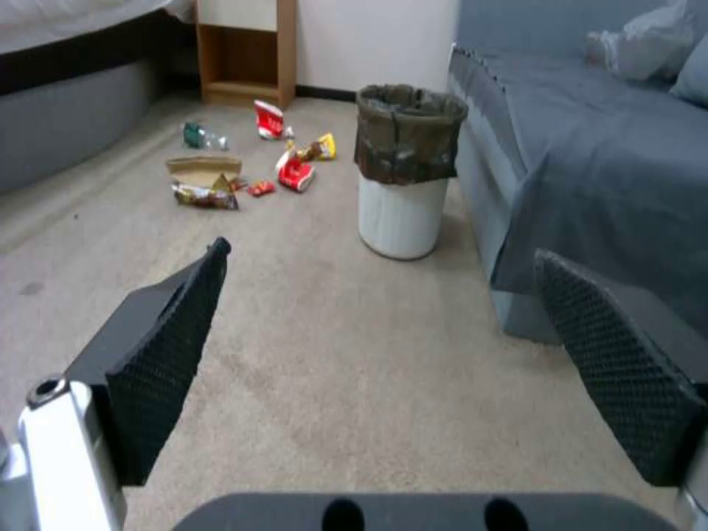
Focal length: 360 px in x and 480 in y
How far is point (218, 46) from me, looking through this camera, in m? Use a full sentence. Seen from the camera, point (218, 46) lies at a depth of 1.789 m.
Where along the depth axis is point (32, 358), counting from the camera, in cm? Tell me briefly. Along the camera's viewing axis, point (32, 358) is 55.8 cm out.
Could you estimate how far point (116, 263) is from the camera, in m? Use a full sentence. From where the picture was taken, point (116, 263) is about 0.755 m away.
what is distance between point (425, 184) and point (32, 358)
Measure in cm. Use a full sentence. A string stretched from point (425, 184) to point (32, 358) would measure 73.1 cm.
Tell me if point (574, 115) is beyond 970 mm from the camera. No
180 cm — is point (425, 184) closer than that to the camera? Yes
